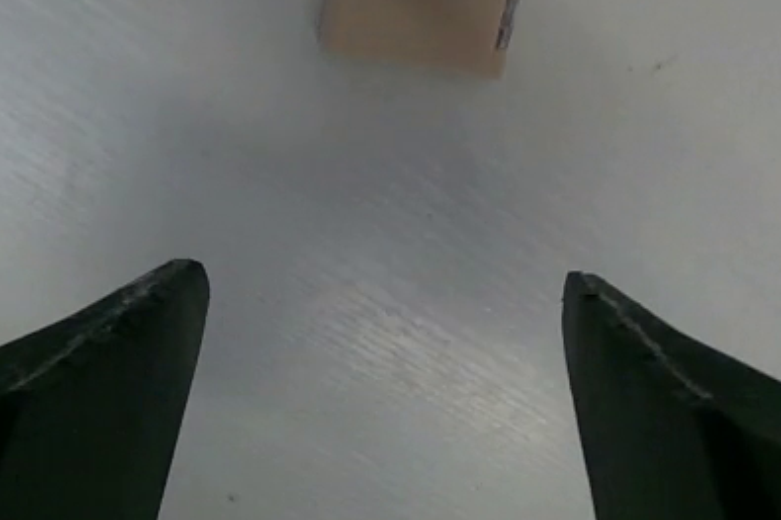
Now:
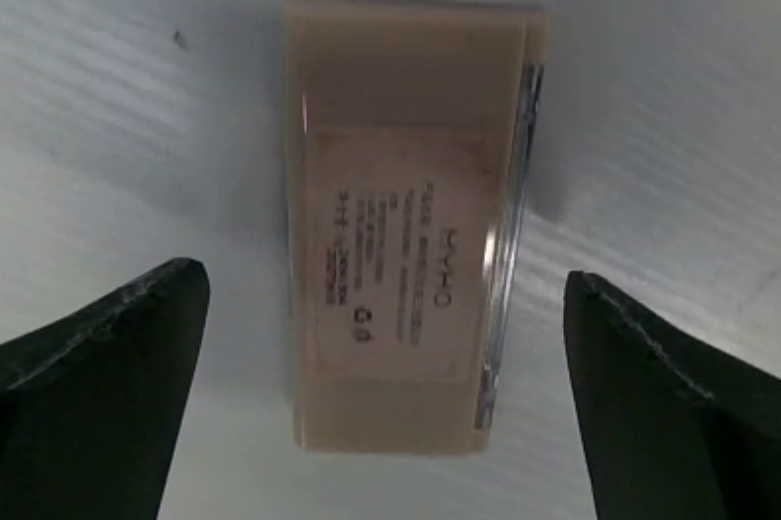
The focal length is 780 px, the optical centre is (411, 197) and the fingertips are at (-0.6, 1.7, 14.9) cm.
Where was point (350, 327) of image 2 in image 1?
out of view
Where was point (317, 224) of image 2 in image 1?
out of view
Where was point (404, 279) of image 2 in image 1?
out of view
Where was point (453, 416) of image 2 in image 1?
[481, 19]
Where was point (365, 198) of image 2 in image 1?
out of view
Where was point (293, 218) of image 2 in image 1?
out of view
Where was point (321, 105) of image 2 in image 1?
out of view
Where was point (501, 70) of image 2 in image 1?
out of view
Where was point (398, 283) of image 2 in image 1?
out of view
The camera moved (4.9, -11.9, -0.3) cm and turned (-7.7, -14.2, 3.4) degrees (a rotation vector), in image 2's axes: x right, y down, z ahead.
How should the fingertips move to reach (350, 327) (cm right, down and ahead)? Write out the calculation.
Match in image 1: out of view, so can't triangulate
Depth ≈ 16.3 cm
Right of the camera = (x - centre x) · depth / focal length = (350 - 411) · 16.3 / 780 = -1.3 cm
Down from the camera = (y - centre y) · depth / focal length = (327 - 197) · 16.3 / 780 = 2.7 cm
Offset = (right, down, depth) - fingertips = (-1.3, 2.7, 16.3) - (-0.6, 1.7, 14.9) = (-0.7, 1.0, 1.4) cm
Between the fingers? maybe
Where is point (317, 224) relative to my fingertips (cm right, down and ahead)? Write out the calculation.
Match in image 1: out of view, so can't triangulate
Depth ≈ 15.1 cm
Right of the camera = (x - centre x) · depth / focal length = (317 - 411) · 15.1 / 780 = -1.8 cm
Down from the camera = (y - centre y) · depth / focal length = (224 - 197) · 15.1 / 780 = 0.5 cm
Offset = (right, down, depth) - fingertips = (-1.8, 0.5, 15.1) - (-0.6, 1.7, 14.9) = (-1.2, -1.2, 0.2) cm
Between the fingers? maybe
